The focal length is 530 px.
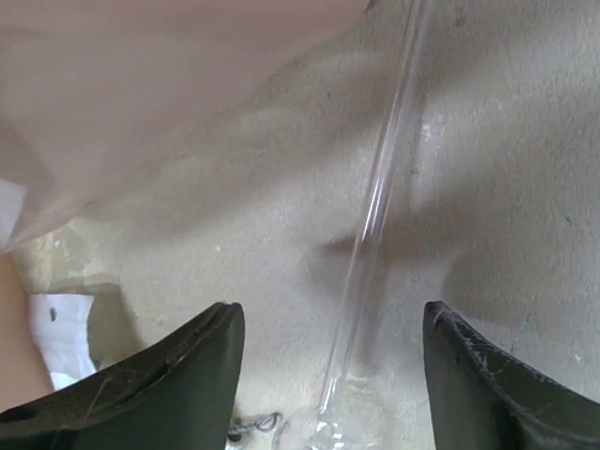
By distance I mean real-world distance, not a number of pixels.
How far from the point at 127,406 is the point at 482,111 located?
10.4cm

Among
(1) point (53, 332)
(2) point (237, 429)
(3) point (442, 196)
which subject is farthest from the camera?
(1) point (53, 332)

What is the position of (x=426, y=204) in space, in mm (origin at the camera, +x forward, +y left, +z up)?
(146, -36, 6)

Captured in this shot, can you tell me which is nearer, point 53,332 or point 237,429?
point 237,429

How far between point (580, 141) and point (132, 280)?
0.169 m

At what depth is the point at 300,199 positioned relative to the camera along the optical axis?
166 mm

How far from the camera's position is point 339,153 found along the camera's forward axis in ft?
0.508

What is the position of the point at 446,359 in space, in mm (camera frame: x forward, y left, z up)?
(109, -31, -28)

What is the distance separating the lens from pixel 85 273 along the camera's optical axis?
0.228 m

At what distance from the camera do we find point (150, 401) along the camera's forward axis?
3.33 inches

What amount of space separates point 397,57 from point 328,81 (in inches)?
0.86

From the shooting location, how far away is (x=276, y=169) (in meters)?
0.168

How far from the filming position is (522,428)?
0.062 meters

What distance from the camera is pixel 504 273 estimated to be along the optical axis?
0.458 ft

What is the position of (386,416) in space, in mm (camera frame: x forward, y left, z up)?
(173, -29, -63)

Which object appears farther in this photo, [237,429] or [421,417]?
[237,429]

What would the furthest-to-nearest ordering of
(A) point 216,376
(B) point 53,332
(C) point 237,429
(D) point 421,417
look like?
(B) point 53,332, (C) point 237,429, (D) point 421,417, (A) point 216,376

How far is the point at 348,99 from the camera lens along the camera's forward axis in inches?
5.86

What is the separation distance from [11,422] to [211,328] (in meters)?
0.051

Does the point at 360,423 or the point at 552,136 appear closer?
the point at 552,136

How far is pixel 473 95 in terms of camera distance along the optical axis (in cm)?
13.1

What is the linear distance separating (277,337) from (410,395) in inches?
1.97
